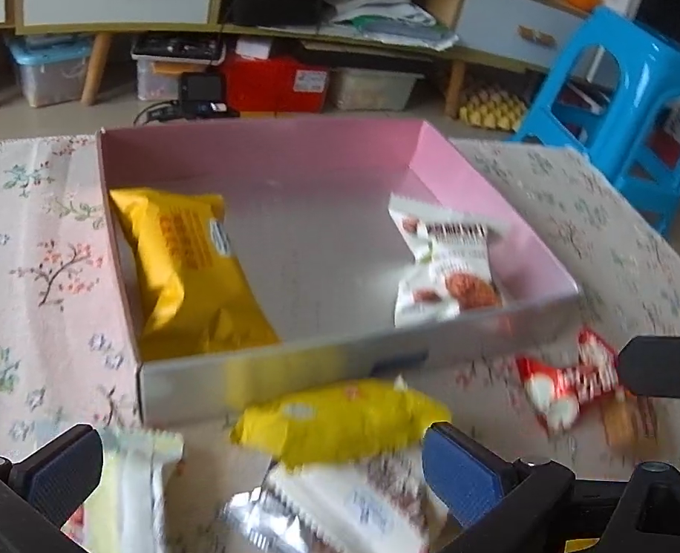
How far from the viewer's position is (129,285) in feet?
0.822

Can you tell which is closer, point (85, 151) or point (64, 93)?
point (85, 151)

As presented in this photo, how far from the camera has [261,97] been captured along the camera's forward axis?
1.112m

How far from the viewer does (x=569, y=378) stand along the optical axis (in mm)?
284

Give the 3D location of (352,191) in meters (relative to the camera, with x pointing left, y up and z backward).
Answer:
(-0.009, 0.062, -0.402)

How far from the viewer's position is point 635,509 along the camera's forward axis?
74mm

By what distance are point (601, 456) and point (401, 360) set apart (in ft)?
0.444

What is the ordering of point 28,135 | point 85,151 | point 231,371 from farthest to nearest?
point 28,135, point 85,151, point 231,371

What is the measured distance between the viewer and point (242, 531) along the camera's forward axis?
0.207 m

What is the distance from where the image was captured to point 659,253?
488mm

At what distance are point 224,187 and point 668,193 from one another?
1.147 metres

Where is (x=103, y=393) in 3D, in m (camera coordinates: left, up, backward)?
(0.108, -0.054, -0.236)

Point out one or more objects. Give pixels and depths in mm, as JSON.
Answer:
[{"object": "pink-lined box", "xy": [501, 201], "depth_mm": 358}, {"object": "yellow packet", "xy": [189, 275], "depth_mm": 241}, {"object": "pale green-white packet", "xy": [133, 505], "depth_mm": 186}, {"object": "red packet", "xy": [568, 379], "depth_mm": 284}, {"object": "blue stool", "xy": [635, 105], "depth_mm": 977}, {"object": "white cookie packet", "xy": [449, 268], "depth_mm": 303}]

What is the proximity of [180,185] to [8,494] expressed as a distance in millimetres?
304

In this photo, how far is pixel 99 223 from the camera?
0.320 metres

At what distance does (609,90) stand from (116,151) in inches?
58.57

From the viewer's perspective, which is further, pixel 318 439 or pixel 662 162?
pixel 662 162

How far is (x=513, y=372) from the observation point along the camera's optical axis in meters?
0.309
